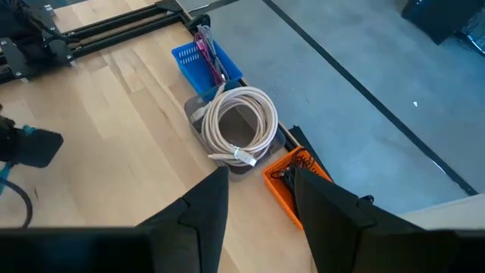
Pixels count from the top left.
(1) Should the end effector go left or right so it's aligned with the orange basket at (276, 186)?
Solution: Right
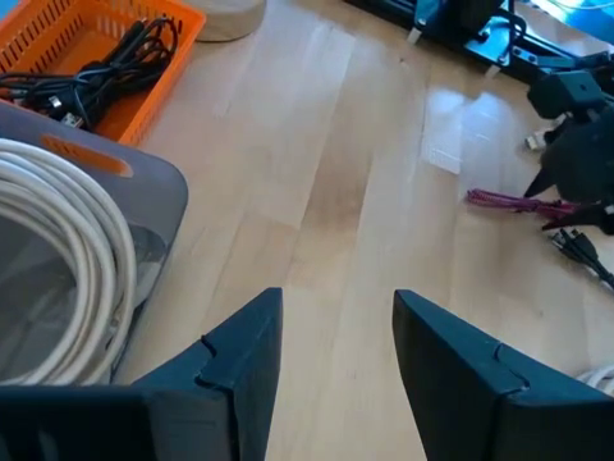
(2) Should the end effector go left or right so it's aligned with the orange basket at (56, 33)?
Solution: Left
